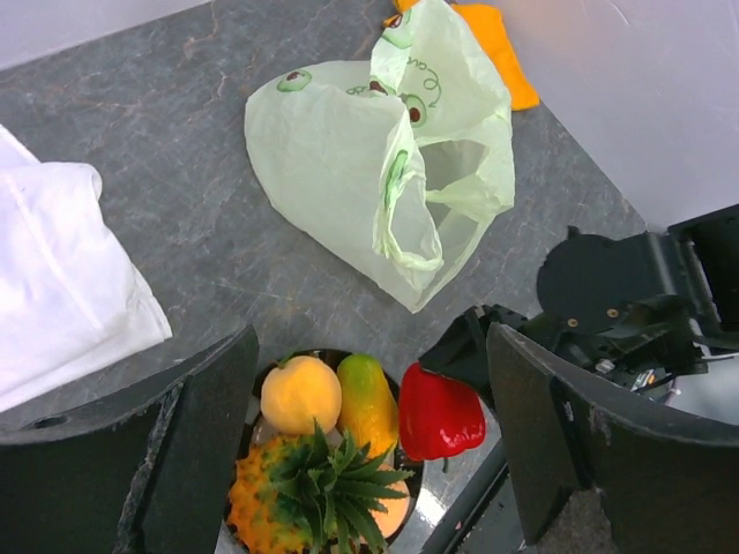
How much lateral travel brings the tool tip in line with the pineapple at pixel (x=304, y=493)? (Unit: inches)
2.1 inches left

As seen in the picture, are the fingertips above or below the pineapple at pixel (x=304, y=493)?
above

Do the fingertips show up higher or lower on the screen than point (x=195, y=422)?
higher

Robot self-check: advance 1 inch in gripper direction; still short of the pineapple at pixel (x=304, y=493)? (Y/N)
N

